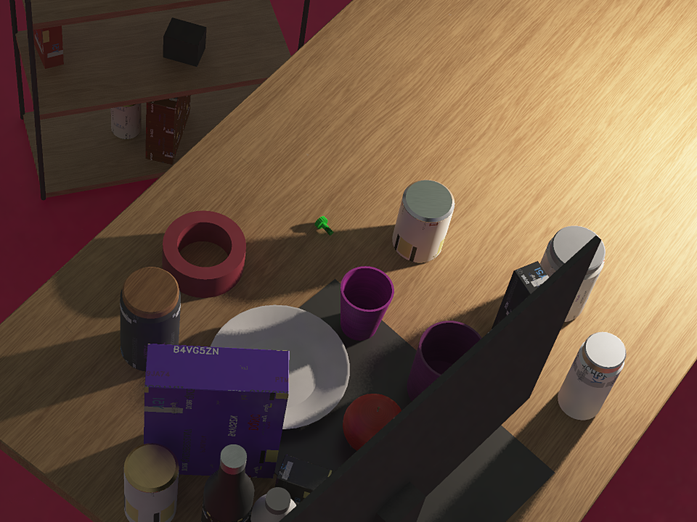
[request] The jar near x=592, y=375: more than 1.2 m from the lens or not?
[reply] yes
[request] For this image, is the camera closer to the bolt near x=323, y=225 or not, when compared with the box near x=216, y=404?
[reply] no
[request] At what distance from the camera does the surface at x=441, y=343 appear, in metres? No need to be exact. Tell me briefly.
[reply] Roughly 2.1 m.
[request] I'd like to know the distance between the surface at x=452, y=199 and the jar near x=592, y=375. I need it in metres. No need to be exact. Tell me briefly.
[reply] About 0.3 m apart.
[request] Checking: how far is the surface at x=204, y=252 from my camera right now, in metres? No need to be exact. Tell me briefly.
[reply] Roughly 2.2 m from the viewpoint.
